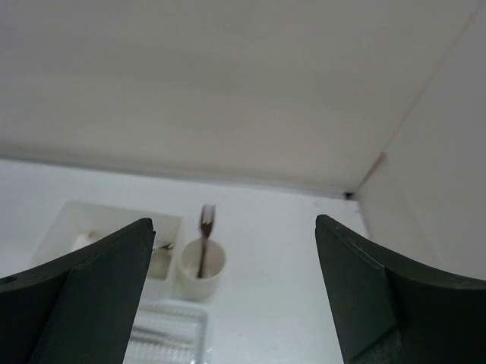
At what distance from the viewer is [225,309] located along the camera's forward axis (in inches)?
20.27

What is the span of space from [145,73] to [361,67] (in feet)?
1.238

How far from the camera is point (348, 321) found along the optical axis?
0.101m

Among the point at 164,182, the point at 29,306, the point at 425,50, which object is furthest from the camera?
the point at 164,182

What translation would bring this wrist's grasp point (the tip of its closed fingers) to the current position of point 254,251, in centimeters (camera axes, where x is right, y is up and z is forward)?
(2.6, -11.5, 45.1)

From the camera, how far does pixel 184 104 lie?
0.577 meters

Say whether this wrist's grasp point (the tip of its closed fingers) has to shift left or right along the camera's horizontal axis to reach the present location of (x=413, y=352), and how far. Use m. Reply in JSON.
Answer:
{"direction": "right", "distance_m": 0.043}

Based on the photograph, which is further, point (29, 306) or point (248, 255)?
point (248, 255)

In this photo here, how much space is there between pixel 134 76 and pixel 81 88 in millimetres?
109

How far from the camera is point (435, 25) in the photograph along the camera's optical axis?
45.8 cm

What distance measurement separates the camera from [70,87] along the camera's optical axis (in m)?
0.547

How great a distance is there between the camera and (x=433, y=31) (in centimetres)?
46.5

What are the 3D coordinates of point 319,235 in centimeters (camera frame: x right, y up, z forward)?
(3.5, -2.4, 13.8)

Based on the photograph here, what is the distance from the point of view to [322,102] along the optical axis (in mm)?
568

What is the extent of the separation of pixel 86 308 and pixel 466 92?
559 millimetres

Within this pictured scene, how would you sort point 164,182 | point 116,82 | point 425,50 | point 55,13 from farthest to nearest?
point 164,182 > point 116,82 > point 425,50 > point 55,13

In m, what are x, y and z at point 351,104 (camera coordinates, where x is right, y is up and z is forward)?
(0.203, 0.152, 0.569)

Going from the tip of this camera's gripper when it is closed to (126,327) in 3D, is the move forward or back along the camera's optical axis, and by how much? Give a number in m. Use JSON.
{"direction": "back", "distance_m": 0.036}

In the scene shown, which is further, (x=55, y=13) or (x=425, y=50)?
(x=425, y=50)

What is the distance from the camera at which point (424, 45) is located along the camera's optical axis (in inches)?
19.02

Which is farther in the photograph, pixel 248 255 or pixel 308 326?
pixel 248 255

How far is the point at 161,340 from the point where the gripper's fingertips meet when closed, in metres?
0.406

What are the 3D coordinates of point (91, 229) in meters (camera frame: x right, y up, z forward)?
(-0.284, -0.084, 0.553)

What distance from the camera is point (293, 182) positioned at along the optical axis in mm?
748

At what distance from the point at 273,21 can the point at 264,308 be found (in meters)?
0.475

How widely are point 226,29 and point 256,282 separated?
1.434 feet

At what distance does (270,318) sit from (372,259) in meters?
0.480
